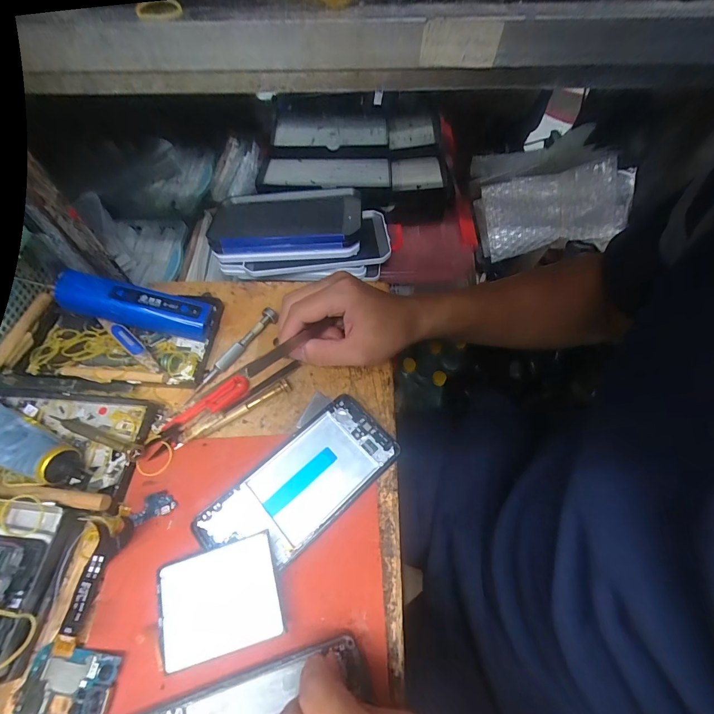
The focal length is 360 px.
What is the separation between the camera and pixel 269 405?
0.340 meters

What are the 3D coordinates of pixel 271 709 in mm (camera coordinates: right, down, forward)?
(-53, 220, 225)

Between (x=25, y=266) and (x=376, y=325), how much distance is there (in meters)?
0.365

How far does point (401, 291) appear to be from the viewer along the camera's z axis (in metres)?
0.495

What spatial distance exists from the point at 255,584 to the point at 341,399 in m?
0.152

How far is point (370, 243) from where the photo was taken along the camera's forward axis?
0.436m

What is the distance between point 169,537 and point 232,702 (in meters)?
0.115

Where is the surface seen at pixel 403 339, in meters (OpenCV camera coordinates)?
(0.041, -0.015, 0.325)

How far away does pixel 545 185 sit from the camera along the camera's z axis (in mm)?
511

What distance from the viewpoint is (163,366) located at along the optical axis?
345mm

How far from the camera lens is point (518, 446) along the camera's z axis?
39.0cm

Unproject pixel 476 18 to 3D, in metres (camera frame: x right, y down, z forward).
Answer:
(0.067, -0.190, 0.203)

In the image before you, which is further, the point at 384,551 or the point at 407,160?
the point at 407,160

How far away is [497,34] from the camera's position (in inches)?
8.67

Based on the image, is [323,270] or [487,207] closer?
[323,270]

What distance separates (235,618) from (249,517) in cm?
6.4

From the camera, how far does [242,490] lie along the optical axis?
0.290 m

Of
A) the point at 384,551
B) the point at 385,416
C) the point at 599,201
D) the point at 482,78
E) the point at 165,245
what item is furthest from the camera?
the point at 165,245

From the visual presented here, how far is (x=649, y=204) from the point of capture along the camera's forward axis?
0.531 meters

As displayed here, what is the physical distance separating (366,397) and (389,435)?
0.155 feet

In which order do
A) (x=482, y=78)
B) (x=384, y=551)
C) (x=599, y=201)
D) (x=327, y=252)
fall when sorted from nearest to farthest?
(x=482, y=78) < (x=384, y=551) < (x=327, y=252) < (x=599, y=201)

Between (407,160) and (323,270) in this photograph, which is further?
(407,160)

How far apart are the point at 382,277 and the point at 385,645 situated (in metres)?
0.362
